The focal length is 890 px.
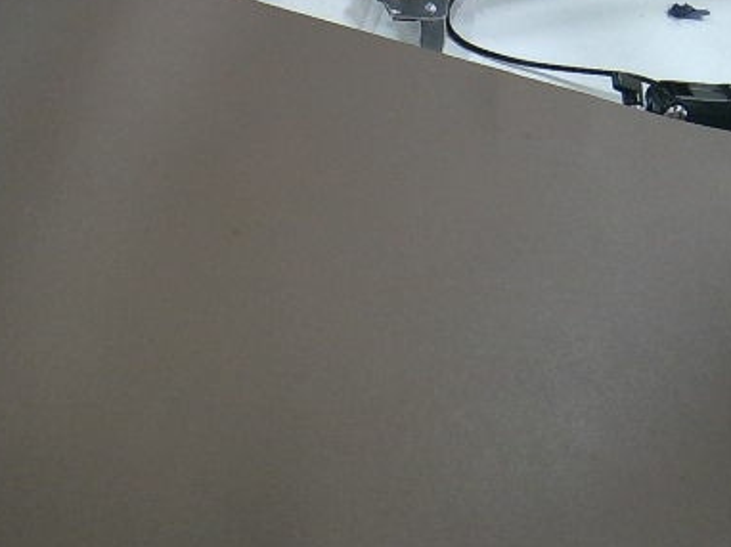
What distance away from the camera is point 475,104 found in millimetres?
350

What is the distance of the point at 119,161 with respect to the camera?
0.958ft

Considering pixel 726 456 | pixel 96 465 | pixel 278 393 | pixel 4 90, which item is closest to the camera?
pixel 96 465

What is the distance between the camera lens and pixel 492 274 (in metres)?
0.300

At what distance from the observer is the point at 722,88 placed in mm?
473

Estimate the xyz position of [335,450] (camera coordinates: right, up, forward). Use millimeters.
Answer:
(-8, -50, 248)

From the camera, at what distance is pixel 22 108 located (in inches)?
11.64

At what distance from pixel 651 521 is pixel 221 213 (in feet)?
0.529

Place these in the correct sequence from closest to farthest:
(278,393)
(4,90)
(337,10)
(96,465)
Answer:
(96,465)
(278,393)
(4,90)
(337,10)

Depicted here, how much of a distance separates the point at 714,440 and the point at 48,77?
0.821ft

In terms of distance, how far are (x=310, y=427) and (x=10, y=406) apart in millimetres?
82

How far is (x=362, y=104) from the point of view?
33.5cm

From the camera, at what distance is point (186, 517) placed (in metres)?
0.226

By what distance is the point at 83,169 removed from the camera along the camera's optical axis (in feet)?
0.940

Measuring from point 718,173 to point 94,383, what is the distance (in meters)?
0.251

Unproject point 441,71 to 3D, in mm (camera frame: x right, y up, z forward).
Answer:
(30, 79, 357)

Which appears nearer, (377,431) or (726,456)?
(377,431)

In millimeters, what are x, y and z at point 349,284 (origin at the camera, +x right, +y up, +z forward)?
(-5, -3, 284)

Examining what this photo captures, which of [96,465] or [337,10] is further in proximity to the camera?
[337,10]

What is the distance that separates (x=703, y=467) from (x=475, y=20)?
363 millimetres

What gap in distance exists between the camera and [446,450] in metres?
0.257

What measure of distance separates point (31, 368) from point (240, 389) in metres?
0.058

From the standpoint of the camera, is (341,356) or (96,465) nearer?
(96,465)
